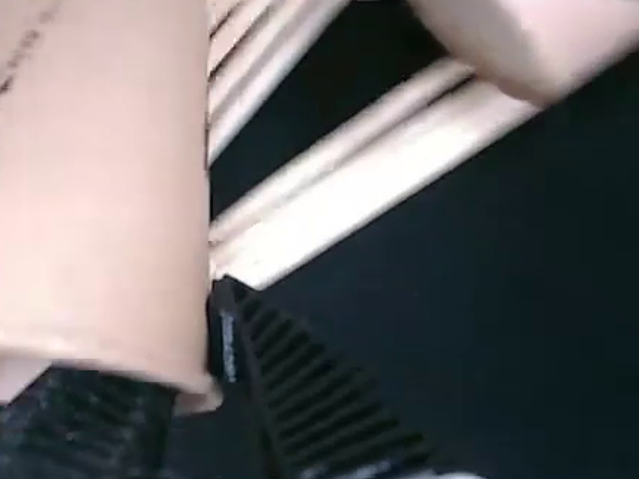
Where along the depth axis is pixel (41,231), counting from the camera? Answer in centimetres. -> 9.6
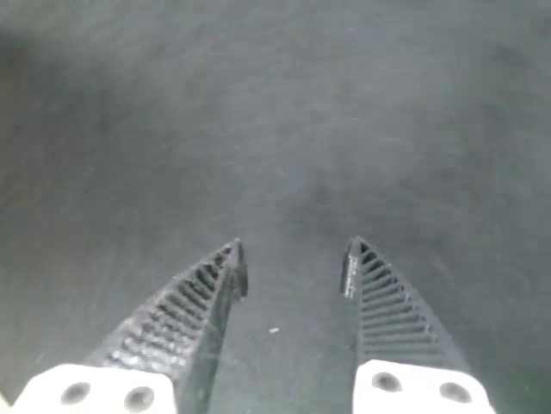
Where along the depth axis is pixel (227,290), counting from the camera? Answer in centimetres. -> 11.5
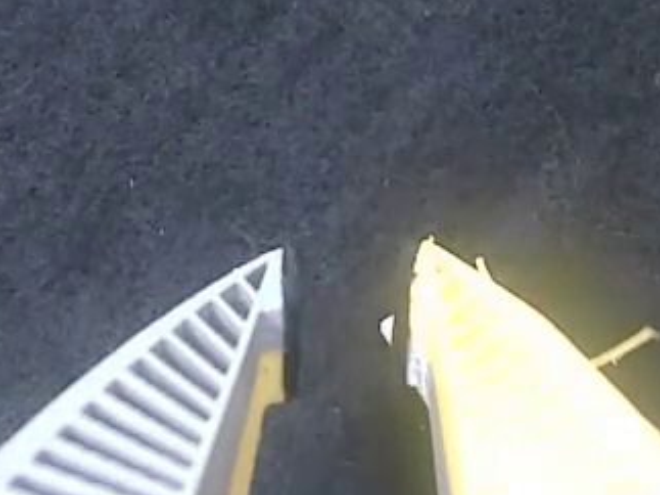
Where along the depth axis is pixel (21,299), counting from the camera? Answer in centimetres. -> 17.2
